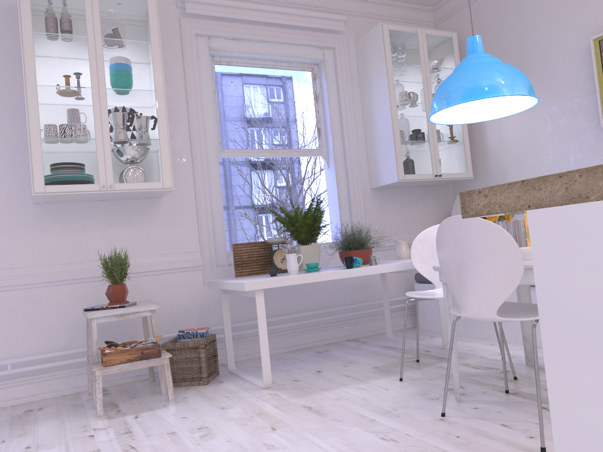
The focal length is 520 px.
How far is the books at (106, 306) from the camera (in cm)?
311.1
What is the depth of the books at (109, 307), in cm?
311.0
